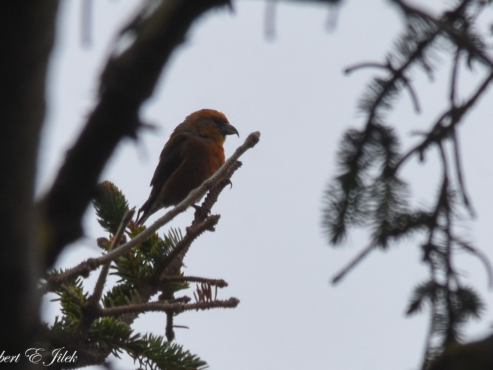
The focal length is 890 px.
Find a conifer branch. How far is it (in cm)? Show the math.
Position in the image: (157, 224)
Opposite edges: (42, 292), (258, 141)
Apparent size = sqrt((258 - 42)**2 + (292 - 141)**2) = 264 px
Physical size ~ 28.9 cm
Depth = focal length * physical size / apparent size = 890 * 28.9 / 264 = 97.4 cm
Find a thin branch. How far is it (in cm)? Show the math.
Position in the image: (167, 307)
Opposite edges: (99, 312), (238, 302)
Apparent size = sqrt((238 - 99)**2 + (312 - 302)**2) = 139 px
Physical size ~ 15.8 cm
Depth = focal length * physical size / apparent size = 890 * 15.8 / 139 = 101.2 cm
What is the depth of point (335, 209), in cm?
100.1
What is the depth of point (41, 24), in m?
0.711
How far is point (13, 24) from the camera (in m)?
0.708
